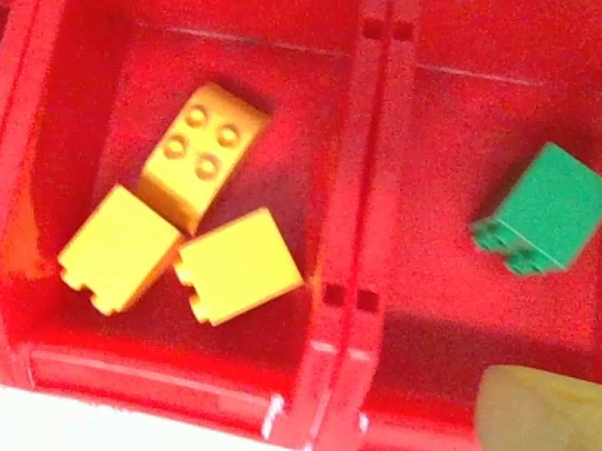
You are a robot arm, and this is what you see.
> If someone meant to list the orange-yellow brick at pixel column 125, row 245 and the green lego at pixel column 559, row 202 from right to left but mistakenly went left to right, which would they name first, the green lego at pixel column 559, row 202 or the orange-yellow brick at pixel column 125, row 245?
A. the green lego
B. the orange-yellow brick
B
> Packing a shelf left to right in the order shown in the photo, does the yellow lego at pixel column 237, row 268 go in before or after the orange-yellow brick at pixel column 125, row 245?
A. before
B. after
B
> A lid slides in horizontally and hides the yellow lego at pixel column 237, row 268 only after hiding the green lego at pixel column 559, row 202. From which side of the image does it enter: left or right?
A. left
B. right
B
